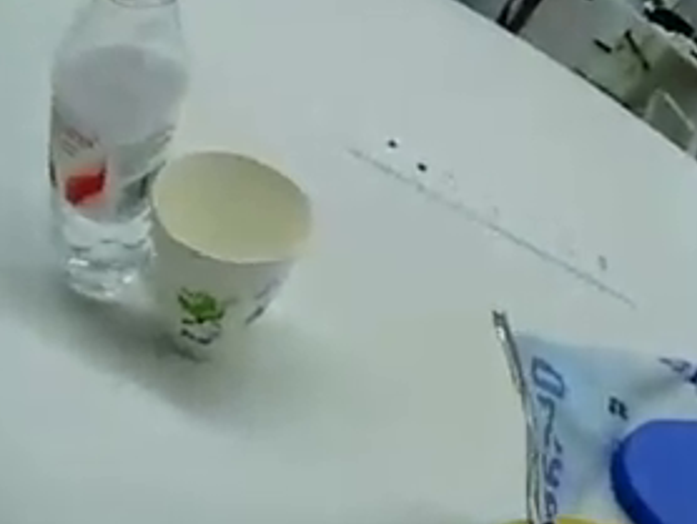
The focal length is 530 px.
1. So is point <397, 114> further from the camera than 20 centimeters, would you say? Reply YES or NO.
YES.
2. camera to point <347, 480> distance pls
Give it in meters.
Around 0.244 meters.
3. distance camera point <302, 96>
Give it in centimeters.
Around 45.7 centimeters.
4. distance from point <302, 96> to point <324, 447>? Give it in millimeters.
Around 312 millimeters.
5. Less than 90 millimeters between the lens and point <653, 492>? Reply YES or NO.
NO.
